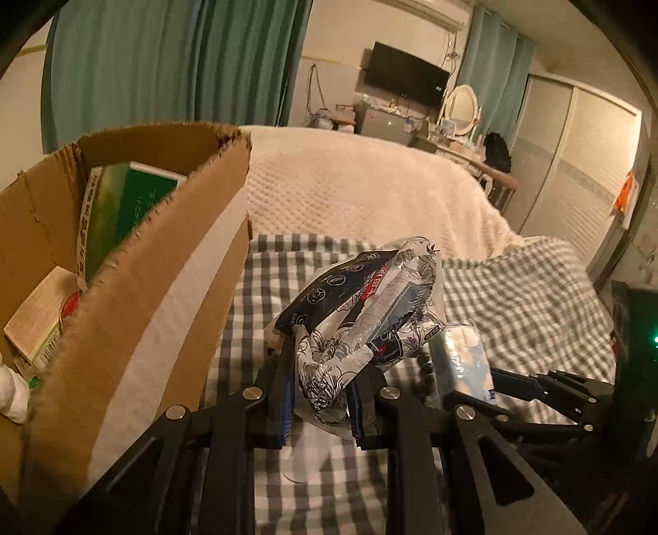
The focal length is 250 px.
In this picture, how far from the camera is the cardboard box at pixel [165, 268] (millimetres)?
about 79 millimetres
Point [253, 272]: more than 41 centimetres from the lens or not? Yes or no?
no
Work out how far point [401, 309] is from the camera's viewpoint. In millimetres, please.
about 104 millimetres
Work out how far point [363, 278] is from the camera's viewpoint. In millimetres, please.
about 114 millimetres
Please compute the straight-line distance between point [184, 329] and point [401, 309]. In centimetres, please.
about 9.8 centimetres
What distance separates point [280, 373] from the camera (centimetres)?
about 8.7 centimetres
